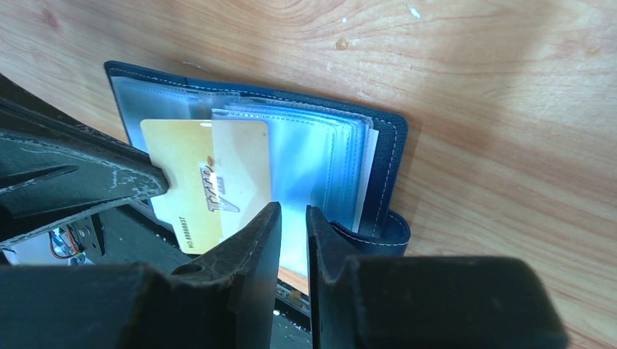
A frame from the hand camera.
- Could you tell me how far to the left or right the card holder at (382, 236) is from the fingers, in cm? Answer in JSON. Use signs: + is right.
- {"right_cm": 4.0}
- What advance is still needed to bring the fingertips level with the tan-gold credit card, in cm? Answer in JSON.
- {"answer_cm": 1.6}
- Is the closest approach of the TCP's axis to the tan-gold credit card within 2cm? Answer in JSON.
- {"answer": false}
